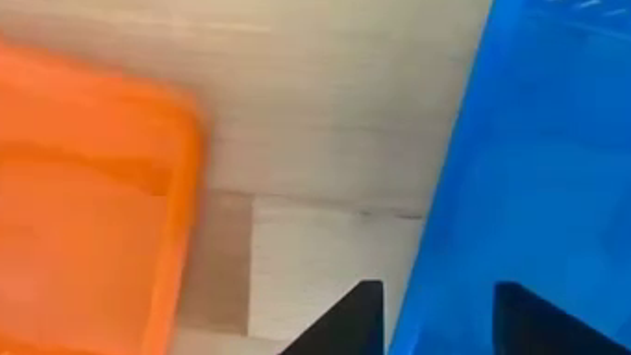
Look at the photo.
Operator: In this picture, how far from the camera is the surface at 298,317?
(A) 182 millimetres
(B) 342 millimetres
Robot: A
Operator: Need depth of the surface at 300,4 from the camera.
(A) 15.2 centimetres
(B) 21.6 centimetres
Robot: A
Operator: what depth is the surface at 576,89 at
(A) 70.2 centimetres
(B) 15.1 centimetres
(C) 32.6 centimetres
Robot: B
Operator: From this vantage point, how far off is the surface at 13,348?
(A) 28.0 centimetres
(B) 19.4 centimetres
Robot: B
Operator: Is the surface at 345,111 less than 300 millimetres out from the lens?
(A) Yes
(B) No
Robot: A
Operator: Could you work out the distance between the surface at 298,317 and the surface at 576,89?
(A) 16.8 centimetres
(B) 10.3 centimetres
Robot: B
